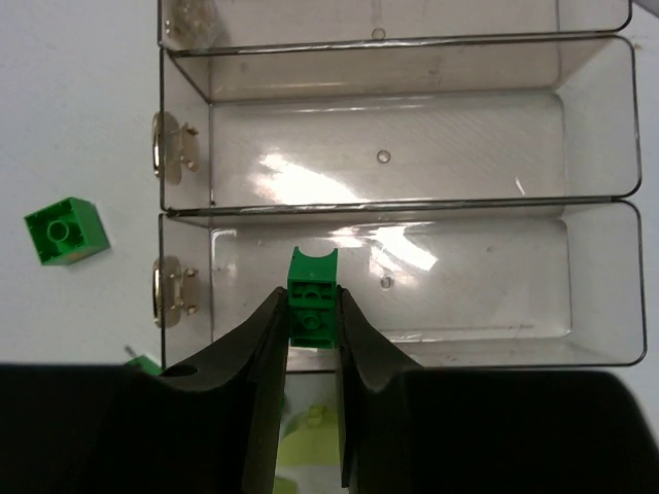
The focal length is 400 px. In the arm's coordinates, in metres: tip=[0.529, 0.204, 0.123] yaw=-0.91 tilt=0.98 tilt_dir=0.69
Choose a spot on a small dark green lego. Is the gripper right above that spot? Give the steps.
Small dark green lego: pixel (67, 232)
Where the gripper would land: (312, 297)
Error right in the picture ~ -0.152 m
Error up in the picture ~ 0.034 m
Picture right, in the arm's axes = (cos(yaw), sin(yaw)) = (cos(-0.91), sin(-0.91)) = (0.614, -0.790)
Picture up, in the arm's axes = (-sin(yaw), cos(yaw)) = (0.790, 0.614)
Move = error right * picture right + error up * picture up = -0.152 * (0.614, -0.790) + 0.034 * (0.790, 0.614) = (-0.066, 0.141) m
Goal = tip + move = (0.529, 0.204) + (-0.066, 0.141) = (0.463, 0.345) m
Length of the move = sqrt((-0.066)**2 + 0.141**2) = 0.156 m
Lined up (within 0.02 m)? 0.156 >= 0.02, so no
